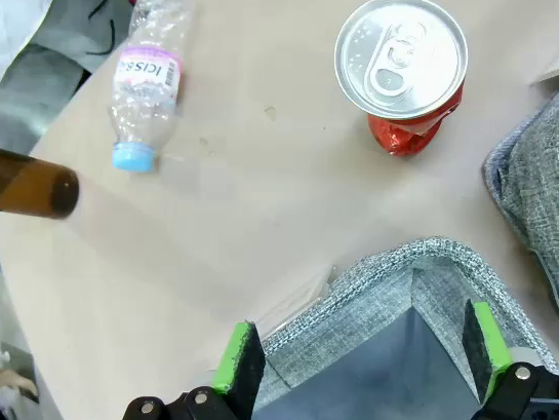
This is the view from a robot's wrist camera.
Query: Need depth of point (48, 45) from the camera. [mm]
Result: 656 mm.
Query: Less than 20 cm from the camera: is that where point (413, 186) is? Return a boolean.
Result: False
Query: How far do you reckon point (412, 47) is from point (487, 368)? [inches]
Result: 5 in.
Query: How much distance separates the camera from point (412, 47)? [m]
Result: 0.13 m.
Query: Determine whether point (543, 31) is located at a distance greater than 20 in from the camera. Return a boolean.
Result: False
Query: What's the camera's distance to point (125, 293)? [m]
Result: 0.30 m.
